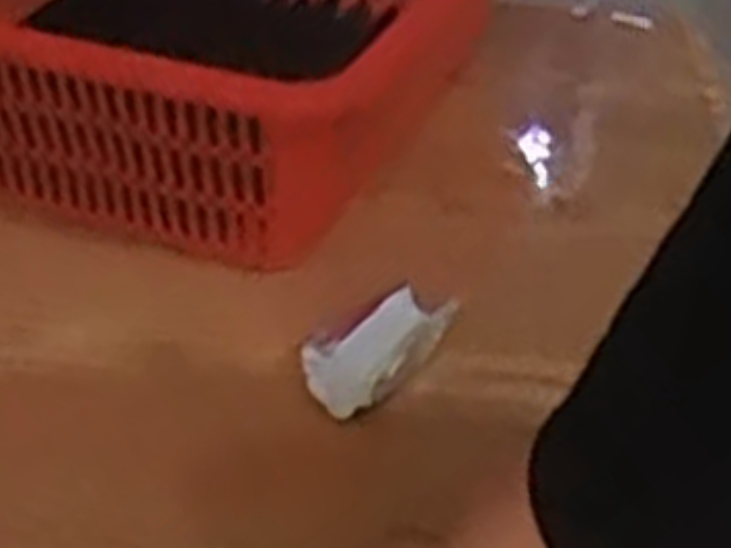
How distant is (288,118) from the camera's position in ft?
2.254

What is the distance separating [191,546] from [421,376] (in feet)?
0.482

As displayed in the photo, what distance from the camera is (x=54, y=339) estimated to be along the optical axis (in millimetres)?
716

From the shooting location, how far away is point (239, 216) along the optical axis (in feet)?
2.406

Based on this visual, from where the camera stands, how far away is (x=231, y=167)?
0.713 metres

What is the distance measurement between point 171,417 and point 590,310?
29.1cm

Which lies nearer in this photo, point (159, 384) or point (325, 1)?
point (159, 384)

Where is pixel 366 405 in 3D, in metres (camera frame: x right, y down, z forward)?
(0.000, 0.055, 0.687)

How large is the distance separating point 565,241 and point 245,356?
0.793ft

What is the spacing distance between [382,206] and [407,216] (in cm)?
1.8

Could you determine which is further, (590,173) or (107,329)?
(590,173)

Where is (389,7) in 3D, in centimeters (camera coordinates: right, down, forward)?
(1.5, -16.6, 101.8)

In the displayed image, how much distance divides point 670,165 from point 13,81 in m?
0.399

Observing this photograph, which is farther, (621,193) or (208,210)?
(621,193)

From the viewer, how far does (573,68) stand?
906mm

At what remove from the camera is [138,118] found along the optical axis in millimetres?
709

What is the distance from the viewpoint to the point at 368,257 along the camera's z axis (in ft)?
2.650

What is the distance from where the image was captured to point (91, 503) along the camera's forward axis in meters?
0.631

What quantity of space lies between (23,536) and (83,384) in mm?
97

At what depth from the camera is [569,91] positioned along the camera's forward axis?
90.3 centimetres

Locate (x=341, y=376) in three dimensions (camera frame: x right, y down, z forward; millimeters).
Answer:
(-10, 43, 687)

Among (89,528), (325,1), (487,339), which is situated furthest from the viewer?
(325,1)

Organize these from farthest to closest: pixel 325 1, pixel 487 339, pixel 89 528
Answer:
pixel 325 1 > pixel 487 339 > pixel 89 528
